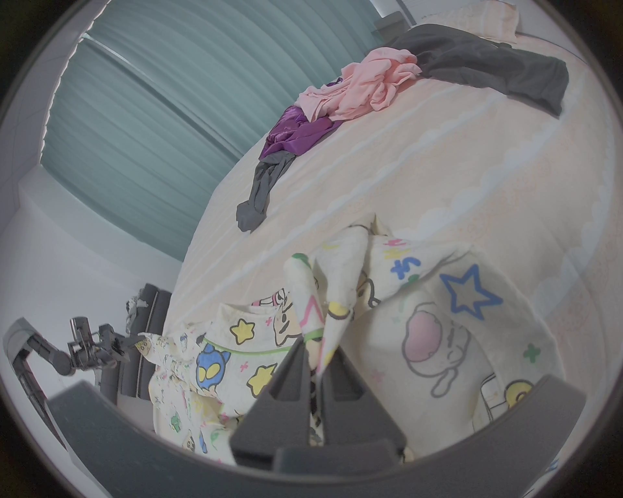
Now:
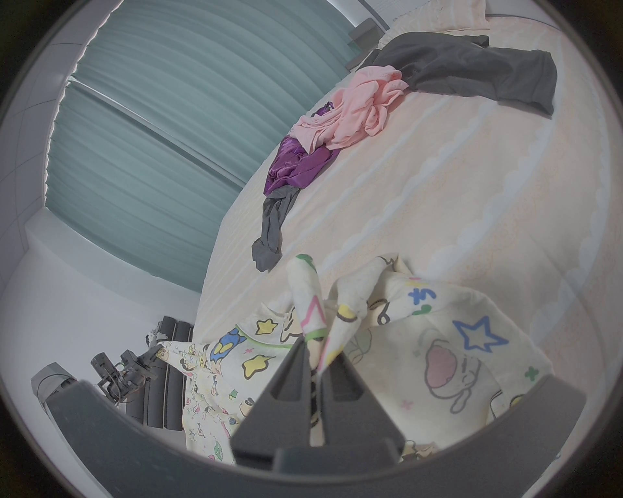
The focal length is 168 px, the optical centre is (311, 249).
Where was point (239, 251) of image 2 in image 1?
[226, 216]
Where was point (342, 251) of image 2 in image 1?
[328, 210]
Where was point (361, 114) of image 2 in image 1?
[369, 87]
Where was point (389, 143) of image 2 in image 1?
[392, 117]
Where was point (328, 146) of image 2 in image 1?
[331, 117]
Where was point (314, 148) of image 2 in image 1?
[317, 117]
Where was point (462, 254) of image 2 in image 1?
[456, 216]
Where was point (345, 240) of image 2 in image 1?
[332, 200]
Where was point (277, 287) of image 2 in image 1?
[256, 247]
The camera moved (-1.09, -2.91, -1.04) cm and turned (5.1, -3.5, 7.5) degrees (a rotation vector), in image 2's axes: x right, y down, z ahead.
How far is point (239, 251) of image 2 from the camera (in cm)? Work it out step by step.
In image 1: (226, 216)
Lens distortion: too large to triangulate
Depth ~ 46.6 cm
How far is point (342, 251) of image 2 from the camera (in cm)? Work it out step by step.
In image 1: (328, 210)
Lens distortion: small
Corrected for the turn = (328, 210) rotated by (-5.1, 3.5, -7.5) degrees = (334, 223)
Shift in y = 223 - 251 = -28 px
Pixels from centre = 223 - 249 = -26 px
Depth = (focal length * move down - pixels from centre * move ahead) / shift = (168 * (-2.91) - (-26) * (-1.04)) / (-28) = (-488.88 - 27.04) / (-28) = -515.92 / (-28) = 18.4 cm
